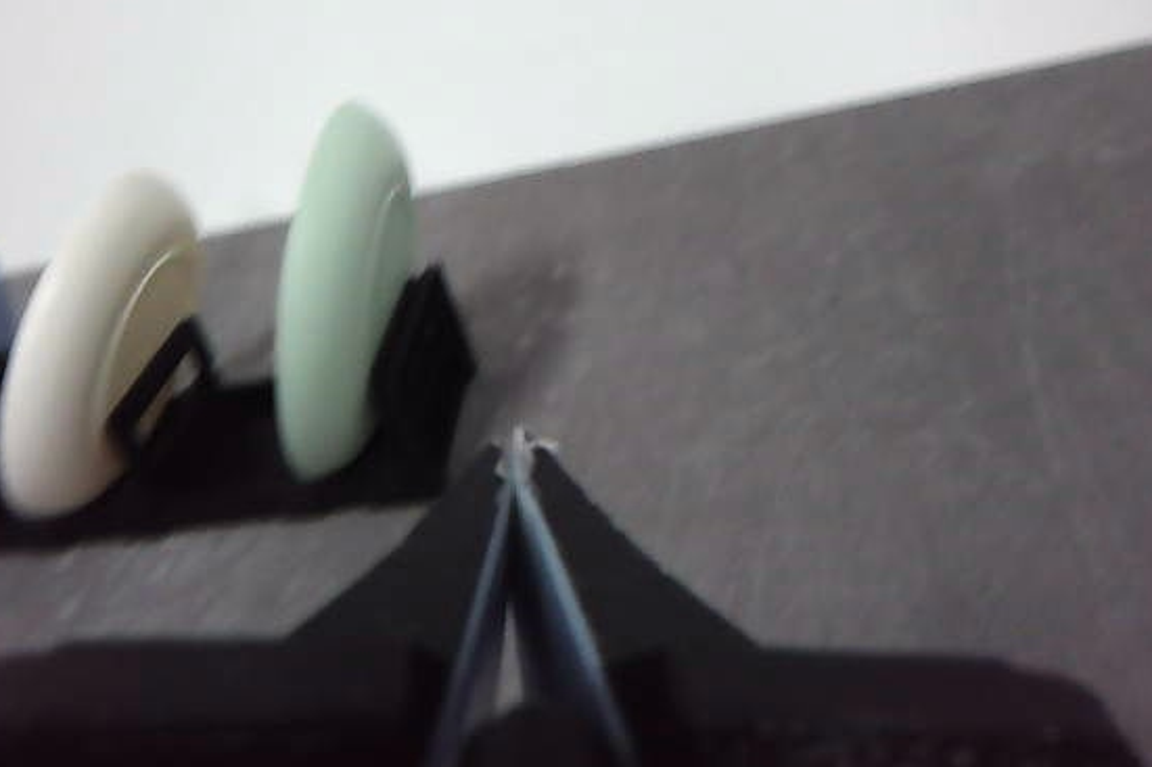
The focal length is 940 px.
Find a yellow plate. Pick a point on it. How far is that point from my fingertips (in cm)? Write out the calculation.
Where the fingertips would meet: pixel (523, 463), depth: about 13.4 cm
Yellow plate: pixel (86, 343), depth: about 44.3 cm
Forward = object depth - fingertip depth = 44.3 - 13.4 = 30.9 cm
Right of the fingertips: about -20.5 cm
Down from the fingertips: about 0.3 cm
Total distance = sqrt(forward^2 + right^2 + down^2) = sqrt(30.9^2 + (-20.5)^2 + 0.3^2) = 37.1 cm
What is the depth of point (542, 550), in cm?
9.9
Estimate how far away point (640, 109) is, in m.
0.775
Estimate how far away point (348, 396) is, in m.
0.434
